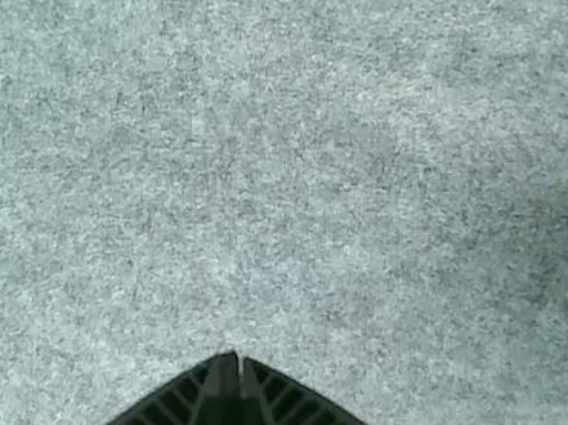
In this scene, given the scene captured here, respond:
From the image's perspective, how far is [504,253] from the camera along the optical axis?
239 millimetres

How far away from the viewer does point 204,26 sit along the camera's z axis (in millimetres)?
270

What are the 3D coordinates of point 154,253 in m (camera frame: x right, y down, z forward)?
(-0.050, 0.016, 0.267)

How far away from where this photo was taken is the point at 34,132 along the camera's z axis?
28.2 cm

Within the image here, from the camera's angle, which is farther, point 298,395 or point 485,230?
point 485,230

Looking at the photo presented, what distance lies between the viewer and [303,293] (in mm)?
253

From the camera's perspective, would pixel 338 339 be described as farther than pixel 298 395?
Yes

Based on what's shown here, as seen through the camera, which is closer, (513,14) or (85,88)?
(513,14)

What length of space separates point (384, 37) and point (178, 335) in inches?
5.28

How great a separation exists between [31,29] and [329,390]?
7.33 inches

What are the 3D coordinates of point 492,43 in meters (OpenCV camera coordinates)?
(0.073, -0.059, 0.248)

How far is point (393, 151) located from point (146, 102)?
98mm

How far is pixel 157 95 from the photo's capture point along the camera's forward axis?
272 millimetres

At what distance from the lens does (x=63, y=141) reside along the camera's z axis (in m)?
0.279

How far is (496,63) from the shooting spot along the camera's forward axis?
246 millimetres

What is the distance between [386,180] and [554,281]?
0.221 feet

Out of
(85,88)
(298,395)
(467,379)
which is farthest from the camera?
(85,88)

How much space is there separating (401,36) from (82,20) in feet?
0.414

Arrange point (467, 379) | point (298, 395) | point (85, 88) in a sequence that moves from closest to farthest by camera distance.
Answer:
point (298, 395) < point (467, 379) < point (85, 88)

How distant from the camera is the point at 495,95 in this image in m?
0.245

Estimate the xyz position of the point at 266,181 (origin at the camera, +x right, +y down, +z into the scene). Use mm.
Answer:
(-7, -11, 260)

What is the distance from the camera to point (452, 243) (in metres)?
0.243
